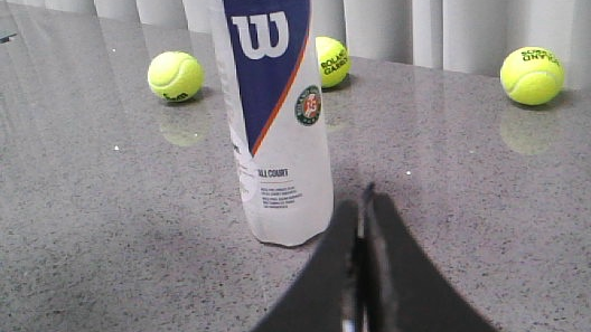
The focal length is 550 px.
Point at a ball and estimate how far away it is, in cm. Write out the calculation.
Position in the image: (531, 73)
Endpoints: (500, 76), (563, 76)
Size in the image = 563 - 500 = 63 px
Actual size ≈ 6.6 cm
Distance from the camera = focal length * actual size / size in the image = 550 * 6.6 / 63 = 57.6 cm
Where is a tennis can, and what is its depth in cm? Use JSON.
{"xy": [260, 5], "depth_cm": 34.4}
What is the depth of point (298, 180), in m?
0.405
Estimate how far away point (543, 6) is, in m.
0.656
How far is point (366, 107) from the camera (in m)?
0.664
